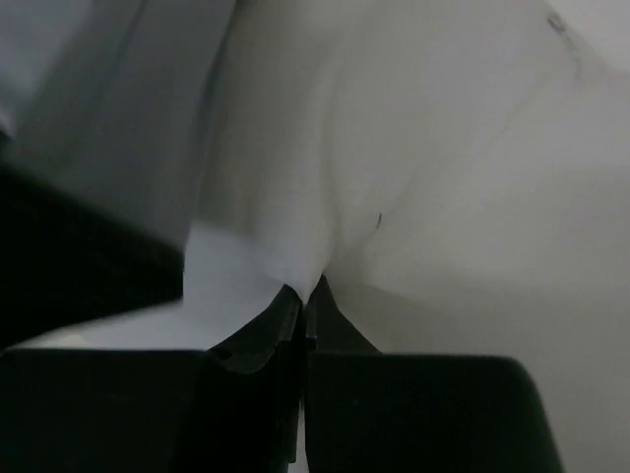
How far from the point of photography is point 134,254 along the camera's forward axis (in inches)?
3.39

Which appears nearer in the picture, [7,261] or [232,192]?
[7,261]

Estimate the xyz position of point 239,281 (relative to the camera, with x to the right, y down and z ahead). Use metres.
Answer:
(-0.033, 0.019, 0.151)

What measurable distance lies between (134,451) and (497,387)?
0.029m

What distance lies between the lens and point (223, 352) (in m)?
0.076

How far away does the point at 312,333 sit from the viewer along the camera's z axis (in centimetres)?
8.9

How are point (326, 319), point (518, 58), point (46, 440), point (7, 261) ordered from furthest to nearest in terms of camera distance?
1. point (518, 58)
2. point (326, 319)
3. point (7, 261)
4. point (46, 440)

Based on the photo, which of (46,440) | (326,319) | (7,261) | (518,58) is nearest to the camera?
(46,440)

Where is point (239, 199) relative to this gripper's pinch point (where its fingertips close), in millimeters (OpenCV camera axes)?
(-27, -32, 2)

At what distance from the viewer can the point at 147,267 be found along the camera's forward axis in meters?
0.090

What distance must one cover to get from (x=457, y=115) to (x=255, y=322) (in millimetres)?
103

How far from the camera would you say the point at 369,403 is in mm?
31

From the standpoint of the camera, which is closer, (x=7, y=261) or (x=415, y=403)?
(x=415, y=403)

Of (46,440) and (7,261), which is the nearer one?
(46,440)

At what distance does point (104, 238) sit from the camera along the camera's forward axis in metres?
0.080

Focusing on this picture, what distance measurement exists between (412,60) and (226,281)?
10.8cm

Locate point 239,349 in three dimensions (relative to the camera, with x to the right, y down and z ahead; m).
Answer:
(-0.017, 0.023, 0.078)

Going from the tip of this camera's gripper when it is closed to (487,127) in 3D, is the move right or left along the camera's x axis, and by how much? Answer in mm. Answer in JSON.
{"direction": "right", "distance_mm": 66}

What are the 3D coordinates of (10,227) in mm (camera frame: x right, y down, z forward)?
(-56, -1, 68)

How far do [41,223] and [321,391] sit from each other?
0.068m

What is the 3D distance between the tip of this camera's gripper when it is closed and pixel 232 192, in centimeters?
4.6

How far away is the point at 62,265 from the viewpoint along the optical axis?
0.253 feet

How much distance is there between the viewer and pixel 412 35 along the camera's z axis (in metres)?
0.138

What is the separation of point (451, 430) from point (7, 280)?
0.082 meters

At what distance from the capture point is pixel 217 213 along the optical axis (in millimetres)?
151
